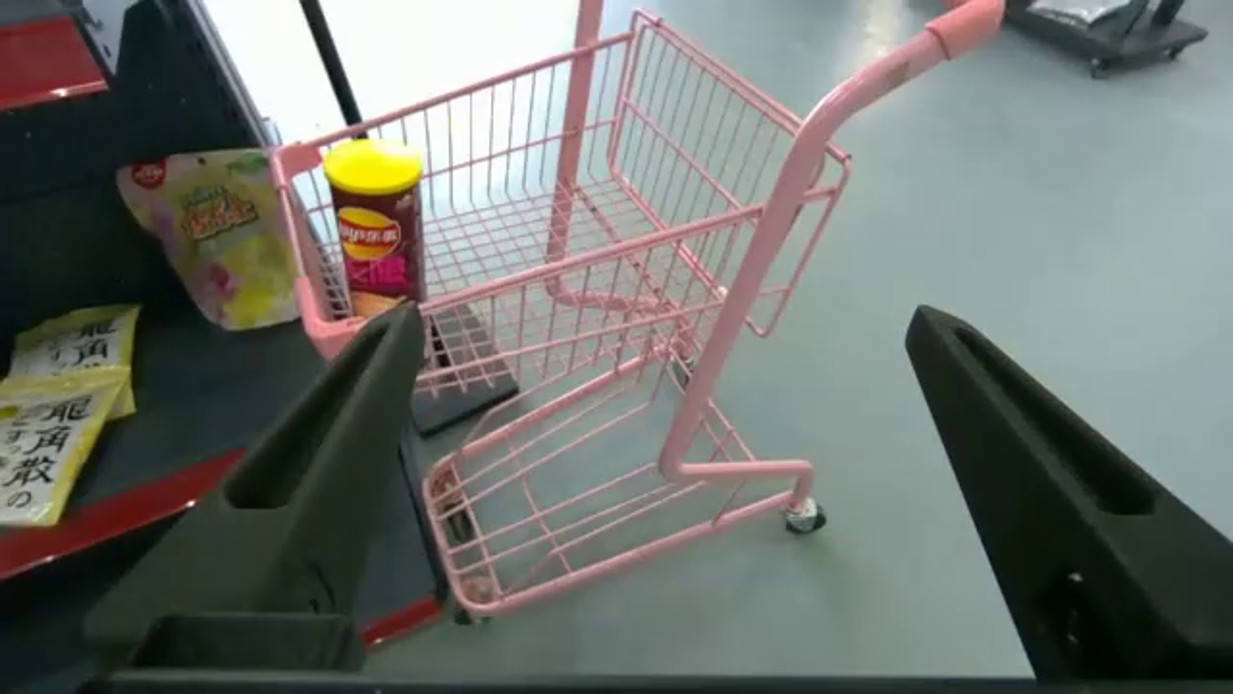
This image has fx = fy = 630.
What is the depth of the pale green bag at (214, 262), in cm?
69.2
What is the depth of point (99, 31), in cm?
38.4
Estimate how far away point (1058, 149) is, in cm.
197.3
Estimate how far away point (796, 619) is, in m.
1.054
